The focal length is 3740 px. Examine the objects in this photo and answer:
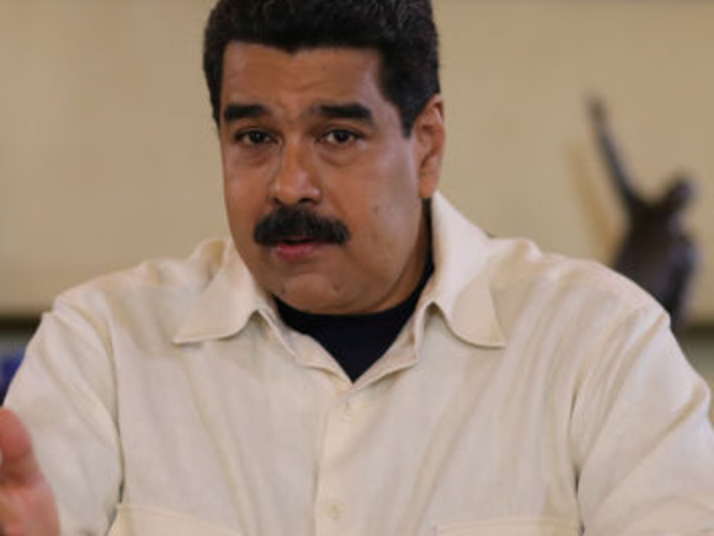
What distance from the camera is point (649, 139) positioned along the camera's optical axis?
6.87m

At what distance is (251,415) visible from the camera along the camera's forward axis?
4733 mm

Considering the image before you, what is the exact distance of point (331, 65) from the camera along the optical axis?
472cm

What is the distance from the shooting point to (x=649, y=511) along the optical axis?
14.2 feet

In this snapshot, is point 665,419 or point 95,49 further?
point 95,49

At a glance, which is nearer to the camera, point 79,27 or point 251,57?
point 251,57

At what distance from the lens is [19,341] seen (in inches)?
270

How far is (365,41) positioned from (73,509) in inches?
27.9

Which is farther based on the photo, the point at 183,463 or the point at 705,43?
the point at 705,43

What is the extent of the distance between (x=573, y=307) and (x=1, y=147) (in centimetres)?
219

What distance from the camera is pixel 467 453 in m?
4.63

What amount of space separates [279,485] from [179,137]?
7.48ft

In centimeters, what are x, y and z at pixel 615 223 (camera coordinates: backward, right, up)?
(-679, 47, 8)

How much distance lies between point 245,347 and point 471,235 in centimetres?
39

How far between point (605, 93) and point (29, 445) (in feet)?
11.2

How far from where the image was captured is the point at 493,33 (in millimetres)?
6907

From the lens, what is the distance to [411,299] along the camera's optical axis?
198 inches

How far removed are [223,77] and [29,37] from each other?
6.65ft

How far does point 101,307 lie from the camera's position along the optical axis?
16.2 ft

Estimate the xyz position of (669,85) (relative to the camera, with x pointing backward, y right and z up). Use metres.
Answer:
(-6.90, 0.57, 0.34)

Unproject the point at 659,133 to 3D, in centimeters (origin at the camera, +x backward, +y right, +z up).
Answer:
(-688, 55, 25)
